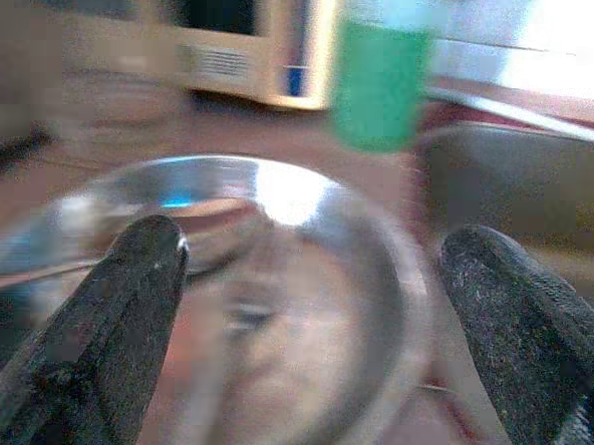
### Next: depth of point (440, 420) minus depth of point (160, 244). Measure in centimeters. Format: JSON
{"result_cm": 5.6}

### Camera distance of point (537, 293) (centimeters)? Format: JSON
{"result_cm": 7.1}

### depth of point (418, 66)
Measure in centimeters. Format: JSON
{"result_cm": 25.0}

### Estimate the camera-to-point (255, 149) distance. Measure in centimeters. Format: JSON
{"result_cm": 27.1}

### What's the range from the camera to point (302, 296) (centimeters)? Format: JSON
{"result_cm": 17.9}

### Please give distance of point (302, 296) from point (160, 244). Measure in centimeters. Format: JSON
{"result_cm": 10.2}

